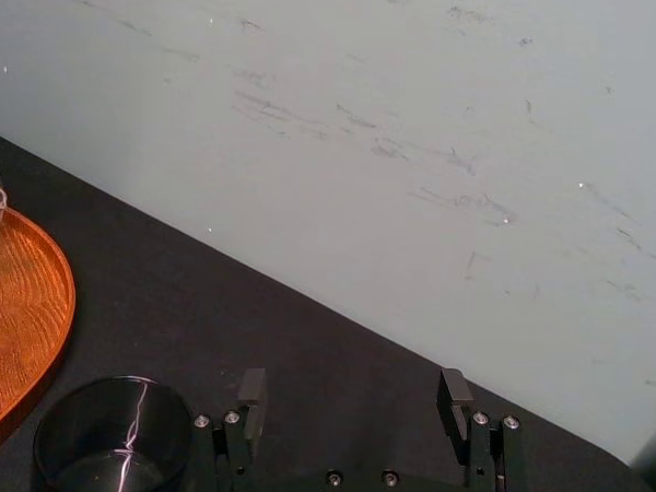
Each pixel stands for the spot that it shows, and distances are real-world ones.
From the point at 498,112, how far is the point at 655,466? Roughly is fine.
roughly 34 centimetres
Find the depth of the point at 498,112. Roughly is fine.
roughly 33 centimetres
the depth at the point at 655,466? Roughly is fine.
roughly 37 centimetres
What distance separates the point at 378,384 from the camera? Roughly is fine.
roughly 36 centimetres
